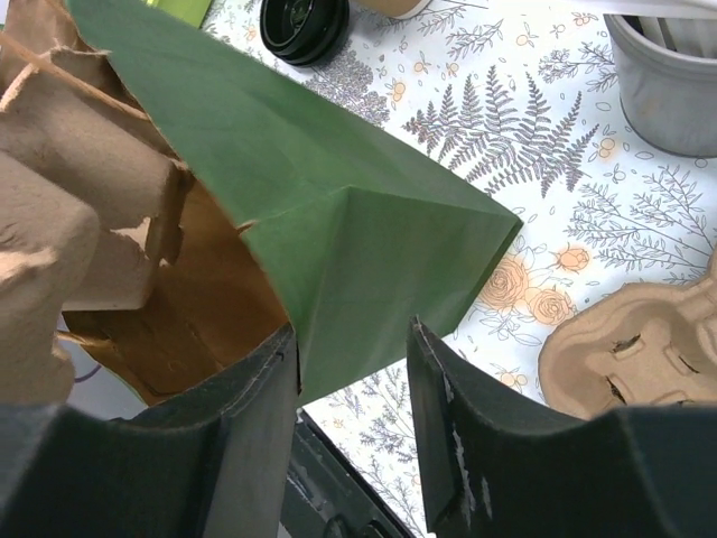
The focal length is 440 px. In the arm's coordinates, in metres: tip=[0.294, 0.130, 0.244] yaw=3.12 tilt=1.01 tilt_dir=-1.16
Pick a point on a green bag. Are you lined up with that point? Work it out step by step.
Green bag: at (350, 266)
Where the gripper would land if lowered vertically: (521, 299)
Gap right in the image ≈ -0.005 m
Gap up in the image ≈ 0.022 m
Image right, in the arm's axes = (cos(yaw), sin(yaw)) = (cos(3.12), sin(3.12)) = (-1.000, 0.022)
Image up, in the arm's axes = (-sin(yaw), cos(yaw)) = (-0.022, -1.000)
Move = gap right · image right + gap up · image up = -0.005 · (-1.000, 0.022) + 0.022 · (-0.022, -1.000) = (0.005, -0.022) m
Goal = tip + move = (0.294, 0.130) + (0.005, -0.022) = (0.299, 0.108) m
Length of the move = √(0.005² + (-0.022)²) = 0.023 m
Lined up (within 0.02 m)? 0.023 ≥ 0.02, so no
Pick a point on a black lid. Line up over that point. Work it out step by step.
Black lid: at (305, 33)
Where the gripper would land if lowered vertically: (521, 299)
Gap right in the image ≈ -0.170 m
Gap up in the image ≈ 0.233 m
Image right, in the arm's axes = (cos(yaw), sin(yaw)) = (cos(3.12), sin(3.12)) = (-1.000, 0.022)
Image up, in the arm's axes = (-sin(yaw), cos(yaw)) = (-0.022, -1.000)
Move = gap right · image right + gap up · image up = -0.170 · (-1.000, 0.022) + 0.233 · (-0.022, -1.000) = (0.165, -0.237) m
Goal = tip + move = (0.294, 0.130) + (0.165, -0.237) = (0.459, -0.107) m
Length of the move = √(0.165² + (-0.237)²) = 0.289 m
Already lined up (within 0.02 m)? 0.289 ≥ 0.02, so no
